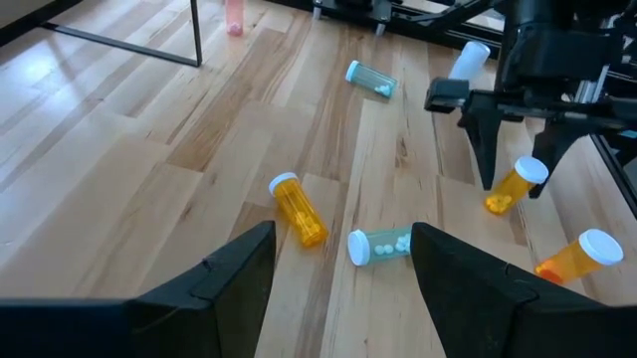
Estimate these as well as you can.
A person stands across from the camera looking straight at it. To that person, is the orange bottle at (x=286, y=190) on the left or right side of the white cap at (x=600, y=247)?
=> Right
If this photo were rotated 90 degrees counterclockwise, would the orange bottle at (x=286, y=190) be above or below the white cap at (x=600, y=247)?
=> Below
